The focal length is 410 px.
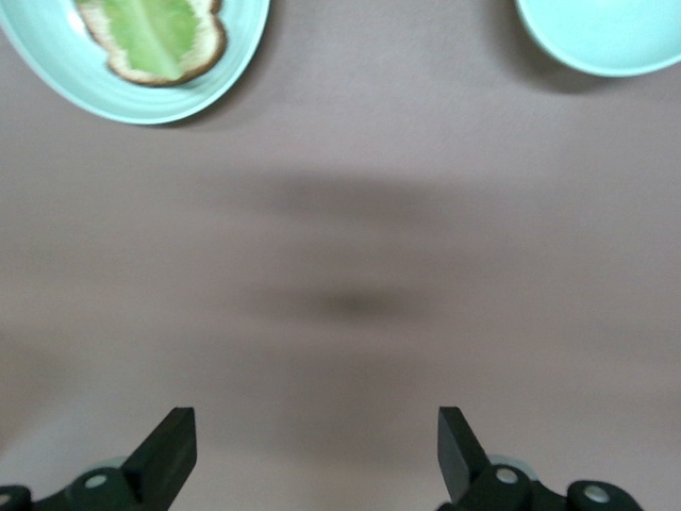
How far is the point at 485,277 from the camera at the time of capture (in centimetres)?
34.1

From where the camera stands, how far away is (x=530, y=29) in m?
0.24

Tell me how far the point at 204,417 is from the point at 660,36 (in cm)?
47.4

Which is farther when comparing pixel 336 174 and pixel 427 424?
pixel 427 424

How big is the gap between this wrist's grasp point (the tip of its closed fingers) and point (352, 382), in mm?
227

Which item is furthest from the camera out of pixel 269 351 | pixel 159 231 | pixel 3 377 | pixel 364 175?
pixel 3 377

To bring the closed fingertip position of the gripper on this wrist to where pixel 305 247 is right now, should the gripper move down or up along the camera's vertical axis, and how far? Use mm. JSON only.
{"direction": "up", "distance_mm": 73}

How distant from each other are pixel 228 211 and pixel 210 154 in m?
0.05

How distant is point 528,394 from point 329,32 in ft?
1.13

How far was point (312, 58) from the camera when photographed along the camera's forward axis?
0.989 feet

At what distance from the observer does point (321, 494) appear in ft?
1.42

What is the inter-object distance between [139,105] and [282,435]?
1.062 feet

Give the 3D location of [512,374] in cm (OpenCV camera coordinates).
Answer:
(15.1, 10.2, 36.7)

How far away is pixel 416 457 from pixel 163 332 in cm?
27.3

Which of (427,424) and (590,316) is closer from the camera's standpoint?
(590,316)

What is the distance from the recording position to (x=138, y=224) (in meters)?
0.35

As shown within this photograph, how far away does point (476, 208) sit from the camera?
1.065 ft

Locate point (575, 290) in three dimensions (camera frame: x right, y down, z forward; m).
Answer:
(0.191, 0.025, 0.338)

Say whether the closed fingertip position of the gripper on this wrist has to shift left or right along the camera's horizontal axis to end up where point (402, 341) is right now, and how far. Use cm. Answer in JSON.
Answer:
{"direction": "right", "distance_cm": 6.3}

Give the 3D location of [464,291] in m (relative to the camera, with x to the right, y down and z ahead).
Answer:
(0.102, 0.026, 0.347)

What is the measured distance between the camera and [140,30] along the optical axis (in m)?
0.26

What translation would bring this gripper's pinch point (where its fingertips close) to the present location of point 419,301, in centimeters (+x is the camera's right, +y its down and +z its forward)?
(7.5, -2.7, 18.9)

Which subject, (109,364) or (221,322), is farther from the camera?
(109,364)

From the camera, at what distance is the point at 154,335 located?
389 mm

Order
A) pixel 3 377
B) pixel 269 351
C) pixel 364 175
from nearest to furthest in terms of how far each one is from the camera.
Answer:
pixel 364 175, pixel 269 351, pixel 3 377

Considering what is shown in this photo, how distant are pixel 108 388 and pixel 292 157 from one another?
0.991 ft

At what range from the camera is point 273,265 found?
1.166 ft
